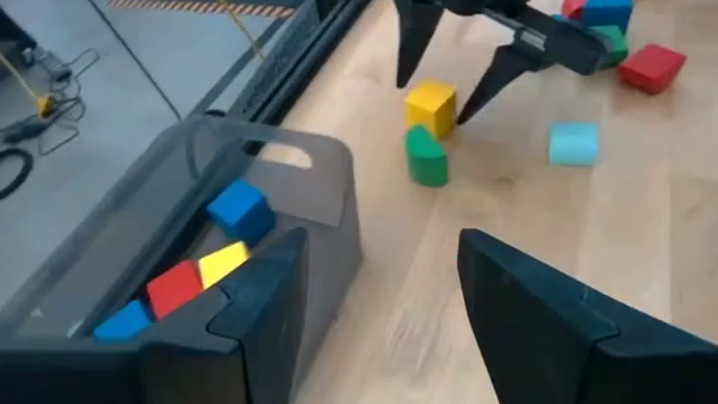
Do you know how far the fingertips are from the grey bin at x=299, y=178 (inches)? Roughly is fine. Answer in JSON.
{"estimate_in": 8}

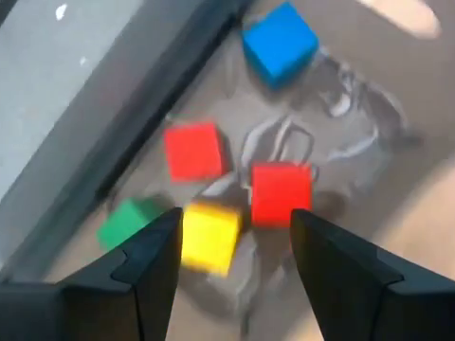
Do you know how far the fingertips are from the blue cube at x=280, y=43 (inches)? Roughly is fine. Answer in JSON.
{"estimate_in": 4}

